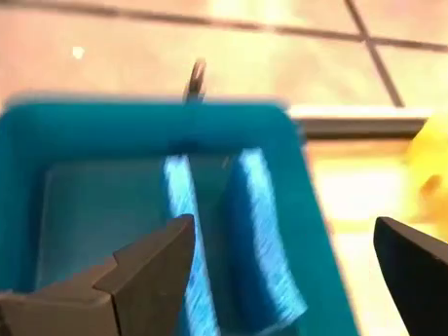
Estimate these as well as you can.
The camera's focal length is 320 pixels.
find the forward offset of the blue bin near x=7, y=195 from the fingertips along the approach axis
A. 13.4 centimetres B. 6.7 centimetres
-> B
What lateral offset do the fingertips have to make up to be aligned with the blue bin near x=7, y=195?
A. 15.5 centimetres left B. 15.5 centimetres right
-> A
